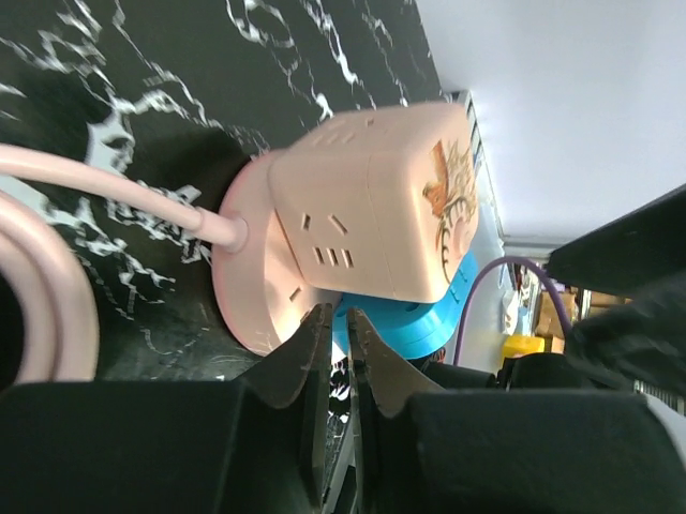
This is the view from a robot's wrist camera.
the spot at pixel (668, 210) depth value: 6.4 in
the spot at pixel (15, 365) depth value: 4.4 in
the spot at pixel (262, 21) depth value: 7.1 in
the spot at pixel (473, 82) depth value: 16.7 in
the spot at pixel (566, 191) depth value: 20.9 in
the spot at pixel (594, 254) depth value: 6.9 in
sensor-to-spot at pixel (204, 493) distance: 1.4 in
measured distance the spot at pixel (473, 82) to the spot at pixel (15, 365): 17.2 in
